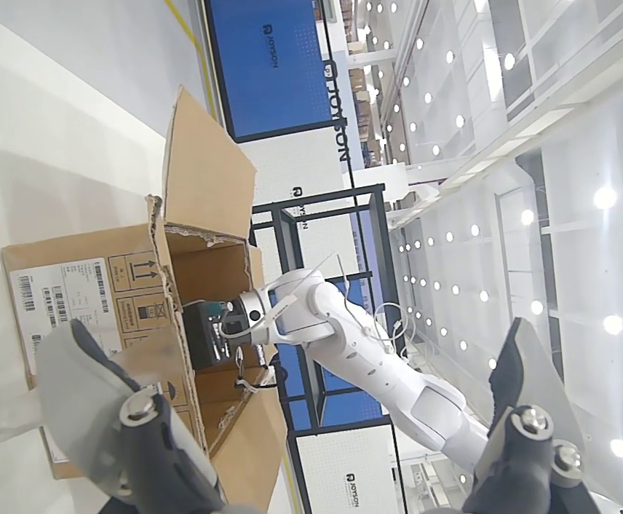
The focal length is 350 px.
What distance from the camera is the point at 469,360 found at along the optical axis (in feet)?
19.56

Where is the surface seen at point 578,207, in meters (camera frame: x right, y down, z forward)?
(3.512, -0.678, 4.333)

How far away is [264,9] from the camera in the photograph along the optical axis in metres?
3.40

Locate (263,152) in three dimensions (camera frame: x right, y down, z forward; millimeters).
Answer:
(-432, -936, 3357)

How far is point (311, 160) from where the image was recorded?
3286 mm

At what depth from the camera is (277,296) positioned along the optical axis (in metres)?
0.48

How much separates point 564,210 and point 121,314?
5.57 metres

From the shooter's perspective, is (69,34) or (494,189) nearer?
(69,34)

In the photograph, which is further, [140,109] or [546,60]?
[546,60]

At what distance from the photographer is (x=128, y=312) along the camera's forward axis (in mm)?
327

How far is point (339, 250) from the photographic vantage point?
10.759 ft

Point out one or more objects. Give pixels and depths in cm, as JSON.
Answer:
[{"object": "box", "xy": [87, 282], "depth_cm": 33.2}]

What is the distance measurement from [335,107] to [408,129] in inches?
137.15

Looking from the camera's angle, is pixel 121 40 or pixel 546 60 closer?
pixel 121 40

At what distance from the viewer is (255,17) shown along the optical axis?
340.0cm

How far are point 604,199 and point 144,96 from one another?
16.250 ft

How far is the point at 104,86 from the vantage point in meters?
1.77

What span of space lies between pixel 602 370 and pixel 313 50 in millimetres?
5021
